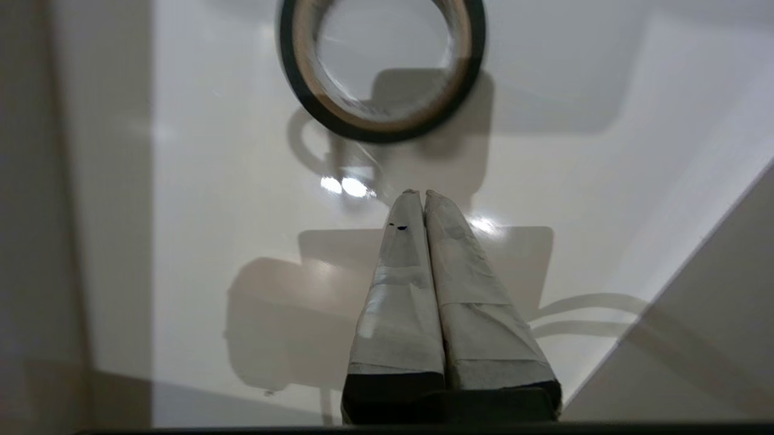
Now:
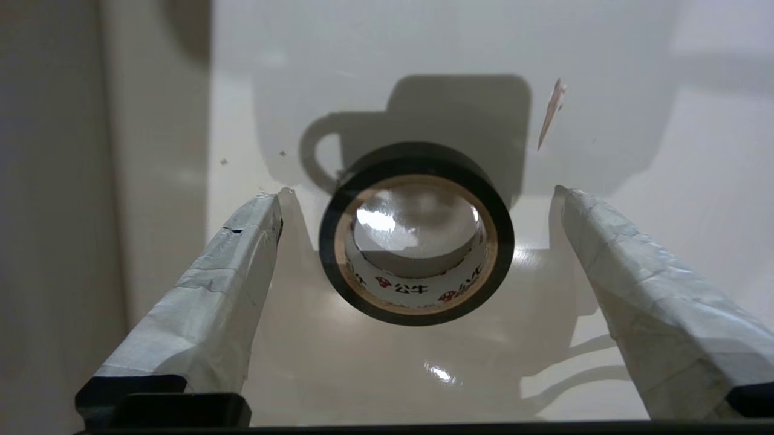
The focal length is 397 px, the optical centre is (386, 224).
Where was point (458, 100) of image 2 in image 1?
out of view
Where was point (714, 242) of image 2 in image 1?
[689, 77]
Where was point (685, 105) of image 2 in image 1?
out of view
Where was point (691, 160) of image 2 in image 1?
out of view
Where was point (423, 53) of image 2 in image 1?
out of view
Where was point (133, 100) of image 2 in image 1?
out of view
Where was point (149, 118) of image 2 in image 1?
out of view
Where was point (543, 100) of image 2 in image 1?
out of view
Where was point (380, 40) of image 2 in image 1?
out of view
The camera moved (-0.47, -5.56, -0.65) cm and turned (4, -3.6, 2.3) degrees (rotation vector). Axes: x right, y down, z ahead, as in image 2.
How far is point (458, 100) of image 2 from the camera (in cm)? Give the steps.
Same point in image 1: out of view, so can't triangulate
Depth by eye ≈ 12.7 cm
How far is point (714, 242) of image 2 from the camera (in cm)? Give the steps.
Same point in image 1: (689, 77)
Lens distortion: small
Corrected for the turn = (689, 77) rotated by (-4, 3.6, -2.3) degrees = (716, 88)
Parallax in y = 88 - 242 = -154 px
Pixels from centre = 88 - 224 = -136 px
Depth = (focal length * move down - pixels from centre * move ahead) / parallax = (397 * (-5.56) - (-136) * (-0.65)) / (-154) = (-2207.32 - 88.4) / (-154) = -2295.72 / (-154) = 14.9 cm
